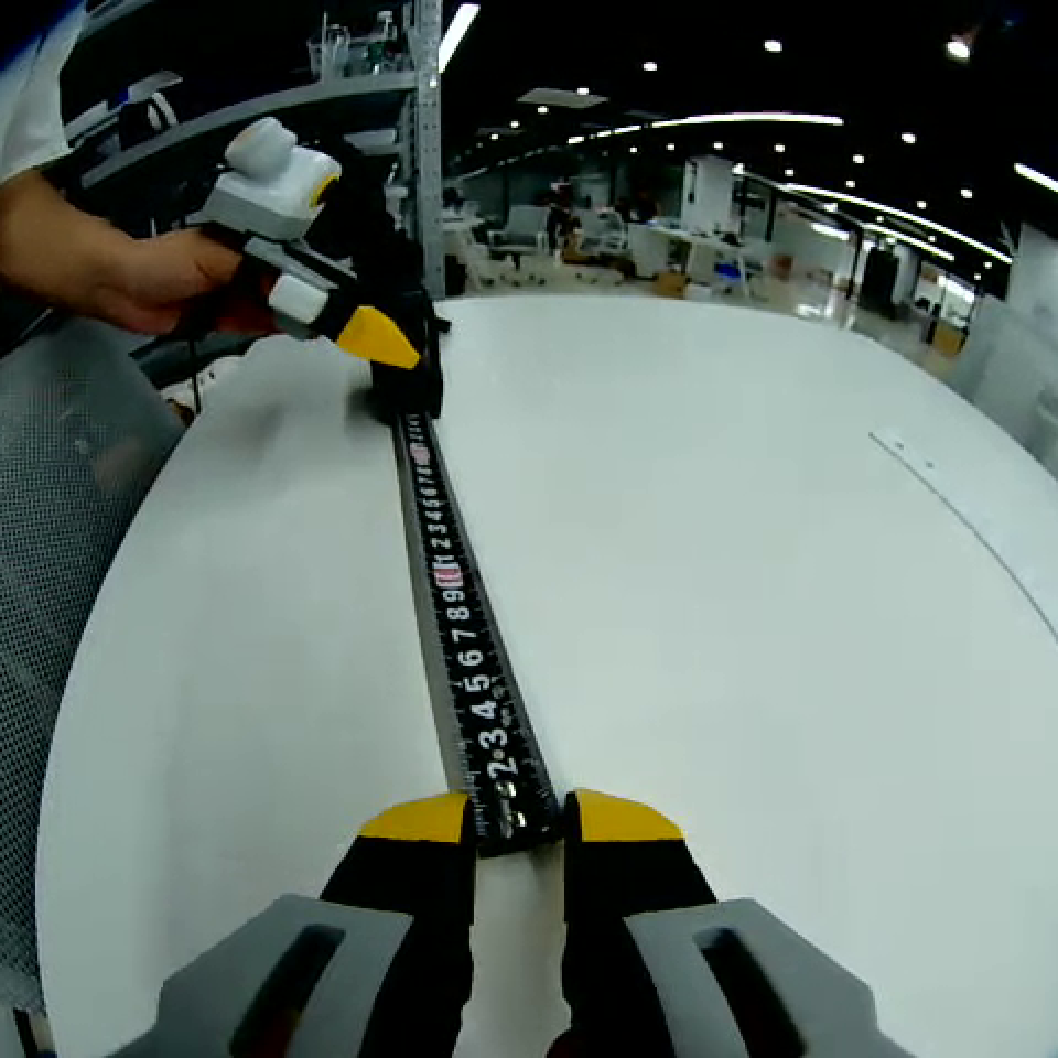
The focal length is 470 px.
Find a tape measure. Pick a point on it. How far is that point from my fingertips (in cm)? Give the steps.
Where the fingertips would meet: pixel (536, 772), depth ≈ 12.5 cm
Tape measure: pixel (483, 726), depth ≈ 12.9 cm
Ahead = object depth - fingertip depth = 12.9 - 12.5 = 0.4 cm
Right of the fingertips ≈ -1.5 cm
Down from the fingertips ≈ -1.3 cm
Total distance = √(ahead² + right² + down²) = √(0.4² + (-1.5)² + (-1.3)²) = 2.0 cm
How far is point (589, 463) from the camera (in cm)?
24.8
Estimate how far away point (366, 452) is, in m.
0.257
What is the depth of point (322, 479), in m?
0.239
